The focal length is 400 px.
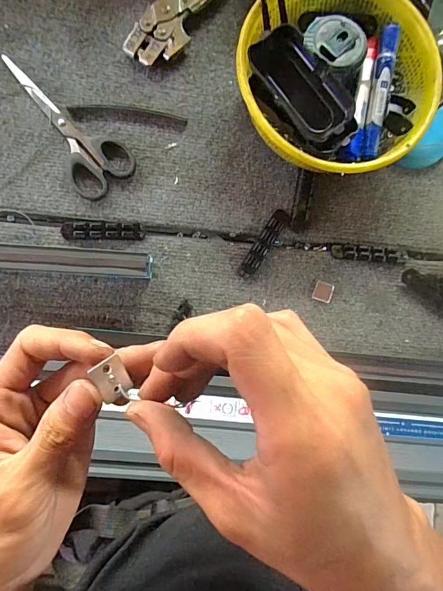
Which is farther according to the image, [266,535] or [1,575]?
[1,575]

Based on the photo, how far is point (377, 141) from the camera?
38.4cm

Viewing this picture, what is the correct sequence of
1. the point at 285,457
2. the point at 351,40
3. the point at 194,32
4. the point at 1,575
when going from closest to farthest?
the point at 285,457
the point at 1,575
the point at 351,40
the point at 194,32

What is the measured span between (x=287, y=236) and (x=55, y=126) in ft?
0.857

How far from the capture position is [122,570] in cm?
30.8

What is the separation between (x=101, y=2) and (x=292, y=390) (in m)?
0.470

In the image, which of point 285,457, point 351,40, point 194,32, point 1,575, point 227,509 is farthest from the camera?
point 194,32

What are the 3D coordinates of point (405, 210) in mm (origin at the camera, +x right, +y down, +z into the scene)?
(199, -92, 428)

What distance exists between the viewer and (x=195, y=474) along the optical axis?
161 mm

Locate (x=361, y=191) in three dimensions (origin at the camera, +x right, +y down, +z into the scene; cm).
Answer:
(15.1, -11.2, 42.6)

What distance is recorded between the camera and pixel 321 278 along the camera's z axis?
16.39 inches

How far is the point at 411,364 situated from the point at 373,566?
12.48 inches

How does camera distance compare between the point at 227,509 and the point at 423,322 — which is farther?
the point at 423,322

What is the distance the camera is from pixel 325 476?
4.93 inches

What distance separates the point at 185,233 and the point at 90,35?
0.749 feet

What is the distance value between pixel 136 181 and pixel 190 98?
0.349 ft

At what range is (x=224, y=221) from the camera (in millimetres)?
411

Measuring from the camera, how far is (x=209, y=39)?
1.383 ft

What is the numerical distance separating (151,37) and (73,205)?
189mm

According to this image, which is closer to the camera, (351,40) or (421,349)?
(351,40)

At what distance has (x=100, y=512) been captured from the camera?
345 millimetres

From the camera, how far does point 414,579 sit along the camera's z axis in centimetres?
15.9

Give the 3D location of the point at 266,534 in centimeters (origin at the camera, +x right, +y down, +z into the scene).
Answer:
(1.6, 8.7, 14.4)
